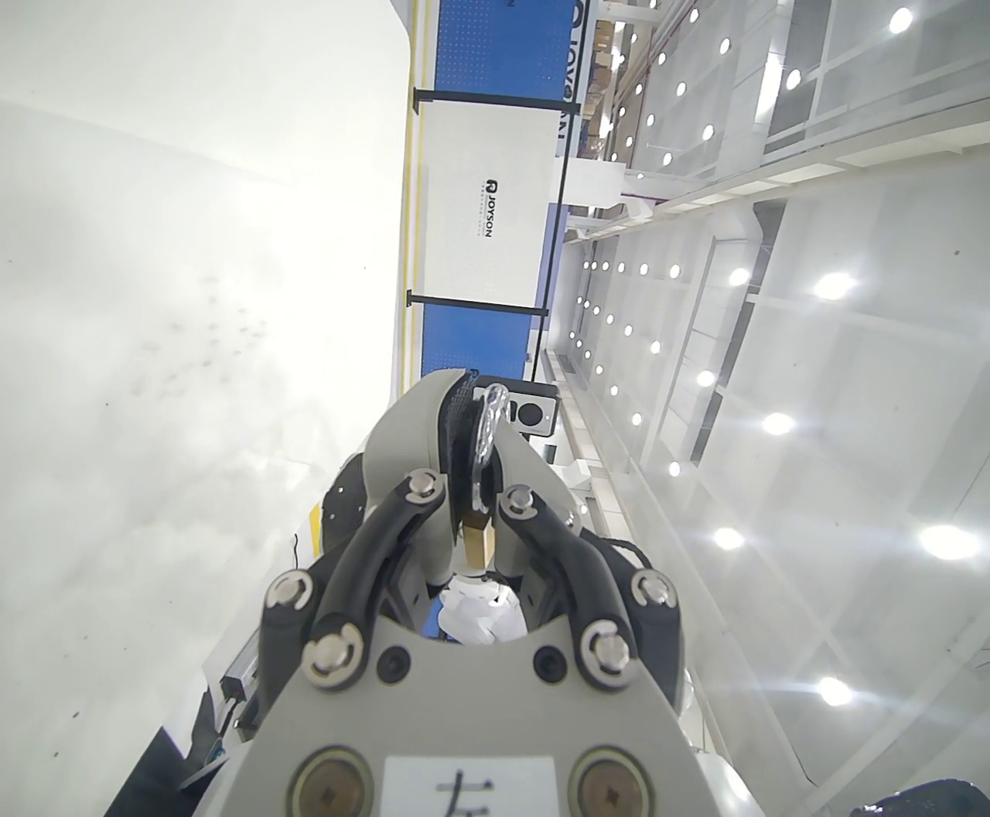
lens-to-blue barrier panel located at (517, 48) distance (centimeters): 230
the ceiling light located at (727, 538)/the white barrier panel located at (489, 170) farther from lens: ceiling light
